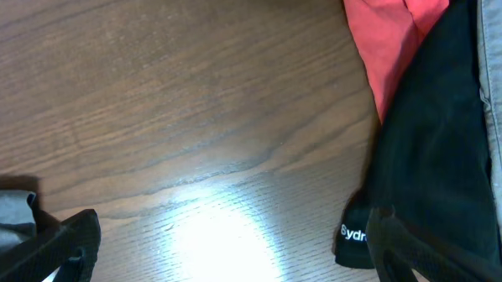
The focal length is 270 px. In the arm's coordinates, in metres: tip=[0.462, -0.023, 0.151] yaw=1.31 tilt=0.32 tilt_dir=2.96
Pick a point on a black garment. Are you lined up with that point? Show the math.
Black garment: at (428, 171)
Spot straight below the gripper: (236, 151)
Offset right in the image: about 0.167 m
Offset up in the image: about -0.012 m
Image right, in the arm's axes = (cos(yaw), sin(yaw)) = (cos(1.31), sin(1.31)) = (0.258, 0.966)
Image up, in the arm's axes = (-sin(yaw), cos(yaw)) = (-0.966, 0.258)
Move = offset right * image right + offset up * image up = 0.167 * (0.258, 0.966) + (-0.012) * (-0.966, 0.258) = (0.055, 0.158) m
Goal = tip + move = (0.462, -0.023) + (0.055, 0.158) = (0.517, 0.135) m
Length of the move = sqrt(0.055^2 + 0.158^2) = 0.167 m
Lined up (within 0.02 m)? 0.167 >= 0.02, so no
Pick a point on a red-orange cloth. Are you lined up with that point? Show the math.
Red-orange cloth: at (394, 9)
Spot straight below the gripper: (236, 151)
Offset right in the image: about 0.130 m
Offset up in the image: about 0.122 m
Image right, in the arm's axes = (cos(yaw), sin(yaw)) = (cos(1.31), sin(1.31)) = (0.258, 0.966)
Image up, in the arm's axes = (-sin(yaw), cos(yaw)) = (-0.966, 0.258)
Move = offset right * image right + offset up * image up = 0.130 * (0.258, 0.966) + 0.122 * (-0.966, 0.258) = (-0.084, 0.157) m
Goal = tip + move = (0.462, -0.023) + (-0.084, 0.157) = (0.378, 0.134) m
Length of the move = sqrt((-0.084)^2 + 0.157^2) = 0.178 m
Lined up (within 0.02 m)? 0.178 >= 0.02, so no
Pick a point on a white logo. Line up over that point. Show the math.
White logo: at (357, 234)
Spot straight below the gripper: (236, 151)
Offset right in the image: about 0.113 m
Offset up in the image: about -0.075 m
Image right, in the arm's axes = (cos(yaw), sin(yaw)) = (cos(1.31), sin(1.31)) = (0.258, 0.966)
Image up, in the arm's axes = (-sin(yaw), cos(yaw)) = (-0.966, 0.258)
Move = offset right * image right + offset up * image up = 0.113 * (0.258, 0.966) + (-0.075) * (-0.966, 0.258) = (0.102, 0.090) m
Goal = tip + move = (0.462, -0.023) + (0.102, 0.090) = (0.564, 0.067) m
Length of the move = sqrt(0.102^2 + 0.090^2) = 0.136 m
Lined up before the move (within 0.02 m)? 0.136 >= 0.02, so no
